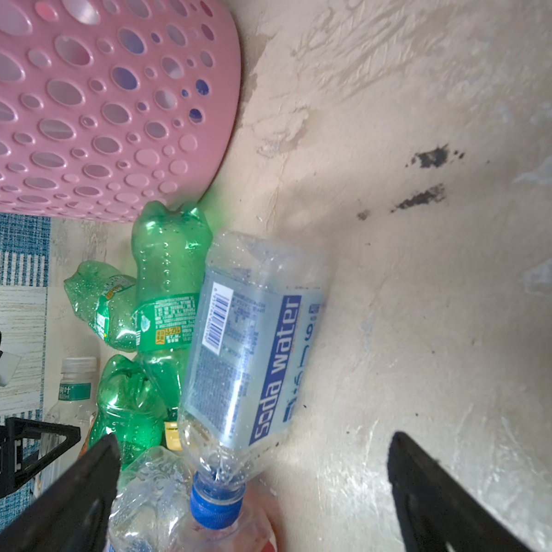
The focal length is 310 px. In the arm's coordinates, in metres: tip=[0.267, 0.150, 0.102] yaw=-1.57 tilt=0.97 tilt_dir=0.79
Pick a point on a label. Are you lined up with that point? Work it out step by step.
Label: at (167, 317)
Spot straight below the gripper: (377, 398)
Gap right in the picture ≈ -0.113 m
Gap up in the picture ≈ 0.040 m
Picture right, in the arm's axes = (cos(yaw), sin(yaw)) = (cos(-1.57), sin(-1.57)) = (0.001, -1.000)
Picture up, in the arm's axes = (-sin(yaw), cos(yaw)) = (1.000, 0.001)
Move = gap right · picture right + gap up · picture up = -0.113 · (0.001, -1.000) + 0.040 · (1.000, 0.001) = (0.040, 0.113) m
New position = tip + move = (0.267, 0.150) + (0.040, 0.113) = (0.307, 0.263) m
Length of the move = √(0.040² + 0.113²) = 0.120 m
Lined up (within 0.02 m)? 0.120 ≥ 0.02, so no
